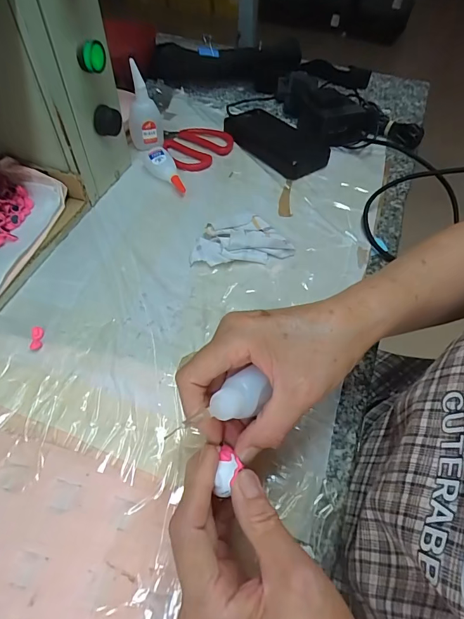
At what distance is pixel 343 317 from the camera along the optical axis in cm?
22.7

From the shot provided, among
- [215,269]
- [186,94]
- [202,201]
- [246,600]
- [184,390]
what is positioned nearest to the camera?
[246,600]

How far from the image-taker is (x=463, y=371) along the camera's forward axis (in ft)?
0.72

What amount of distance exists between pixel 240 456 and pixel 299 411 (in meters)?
0.04

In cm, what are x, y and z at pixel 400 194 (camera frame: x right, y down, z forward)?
(22.9, -15.7, 50.8)

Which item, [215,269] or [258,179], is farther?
[258,179]

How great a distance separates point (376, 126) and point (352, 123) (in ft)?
0.15

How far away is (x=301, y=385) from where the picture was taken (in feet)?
0.70

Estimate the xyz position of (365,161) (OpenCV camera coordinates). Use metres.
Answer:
(0.195, -0.216, 0.545)

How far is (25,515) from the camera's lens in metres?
0.26

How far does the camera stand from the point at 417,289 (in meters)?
0.26

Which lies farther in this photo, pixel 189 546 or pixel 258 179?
pixel 258 179

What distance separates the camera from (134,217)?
1.507 ft

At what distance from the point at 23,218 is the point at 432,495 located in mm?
443

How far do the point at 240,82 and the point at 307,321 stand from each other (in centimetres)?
66.0

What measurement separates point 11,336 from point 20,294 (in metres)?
0.05

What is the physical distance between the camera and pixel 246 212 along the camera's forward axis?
0.44m

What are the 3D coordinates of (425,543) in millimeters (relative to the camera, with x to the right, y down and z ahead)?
(93, 113, 180)

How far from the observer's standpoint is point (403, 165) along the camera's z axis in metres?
0.55

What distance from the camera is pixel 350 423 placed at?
31.1 cm

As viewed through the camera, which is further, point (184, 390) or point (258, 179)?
point (258, 179)

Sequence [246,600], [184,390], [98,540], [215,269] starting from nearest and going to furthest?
[246,600] < [184,390] < [98,540] < [215,269]

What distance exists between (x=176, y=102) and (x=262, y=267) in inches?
16.48
